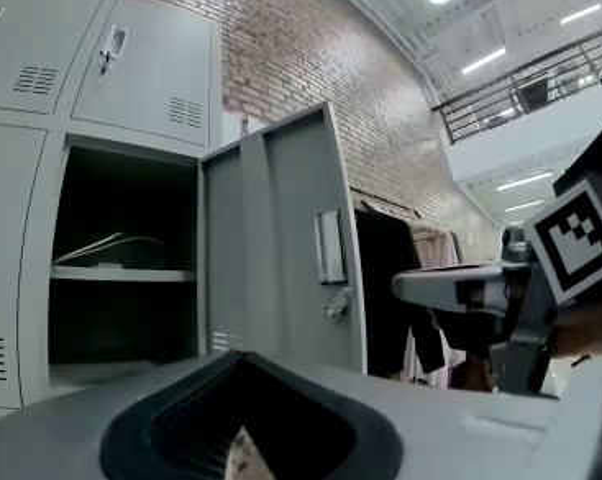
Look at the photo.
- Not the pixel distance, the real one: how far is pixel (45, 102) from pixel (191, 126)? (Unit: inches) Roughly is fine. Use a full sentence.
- Pixel (45, 102) and pixel (191, 126) sit about 11 in from each other.
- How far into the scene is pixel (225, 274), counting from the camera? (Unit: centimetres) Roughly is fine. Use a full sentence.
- In camera coordinates, pixel (225, 274) has a depth of 37 cm.
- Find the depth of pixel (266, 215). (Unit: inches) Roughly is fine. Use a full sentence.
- The camera is separated from pixel (266, 215) by 14 in.
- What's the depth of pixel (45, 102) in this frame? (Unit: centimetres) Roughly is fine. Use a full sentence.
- The camera is separated from pixel (45, 102) by 23 cm.
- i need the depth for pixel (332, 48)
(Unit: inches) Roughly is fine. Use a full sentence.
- Pixel (332, 48) is at a depth of 77 in.
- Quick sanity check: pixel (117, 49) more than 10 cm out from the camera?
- yes
